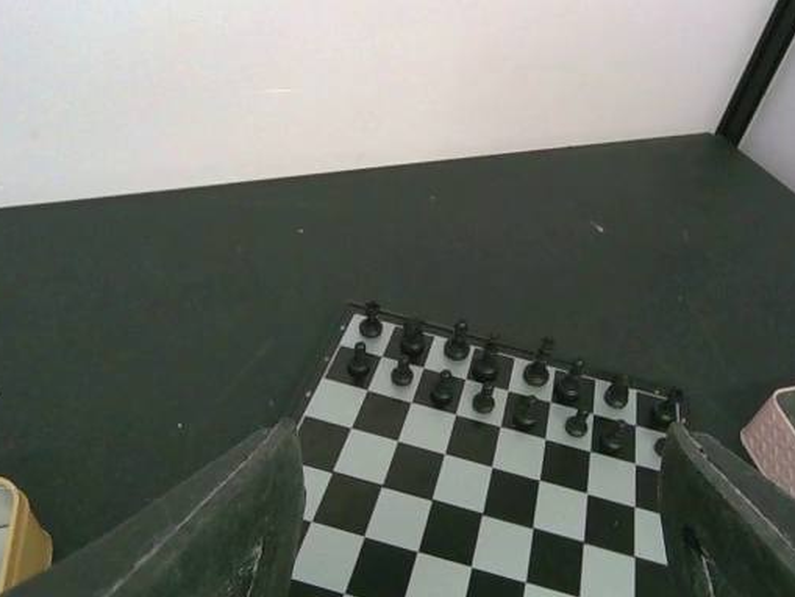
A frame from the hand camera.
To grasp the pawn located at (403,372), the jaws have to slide left.
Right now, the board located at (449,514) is 0.29 meters from the gripper tips.
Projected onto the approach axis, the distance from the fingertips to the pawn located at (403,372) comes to 0.28 meters.
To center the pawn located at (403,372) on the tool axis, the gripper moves 0.06 meters left and 0.19 meters down.
